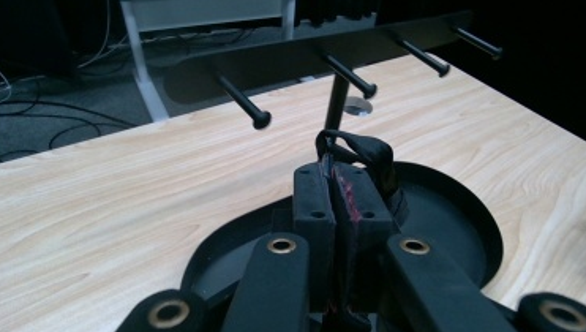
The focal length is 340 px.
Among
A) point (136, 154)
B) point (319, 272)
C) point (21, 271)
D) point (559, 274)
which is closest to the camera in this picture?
point (319, 272)

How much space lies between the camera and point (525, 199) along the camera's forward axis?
39.0 centimetres

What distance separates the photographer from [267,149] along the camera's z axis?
414 mm

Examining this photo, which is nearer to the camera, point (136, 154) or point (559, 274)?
point (559, 274)

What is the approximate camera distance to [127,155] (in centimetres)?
38.6

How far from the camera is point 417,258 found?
0.067 meters

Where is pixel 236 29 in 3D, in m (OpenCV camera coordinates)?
(-0.344, -0.827, 2.089)

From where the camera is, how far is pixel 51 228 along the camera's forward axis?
31.1cm

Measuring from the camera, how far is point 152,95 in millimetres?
1453

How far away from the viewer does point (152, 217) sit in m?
0.329

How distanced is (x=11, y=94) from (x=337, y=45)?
70.41 inches

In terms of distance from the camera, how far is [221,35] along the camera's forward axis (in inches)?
79.90

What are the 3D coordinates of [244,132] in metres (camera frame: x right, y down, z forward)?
(-0.061, -0.043, 0.433)

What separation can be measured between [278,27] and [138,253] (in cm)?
204.1

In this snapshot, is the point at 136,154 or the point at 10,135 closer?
the point at 136,154

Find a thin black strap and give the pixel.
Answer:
(359, 152)

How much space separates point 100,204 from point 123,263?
75mm

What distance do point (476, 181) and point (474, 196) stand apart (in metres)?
0.073
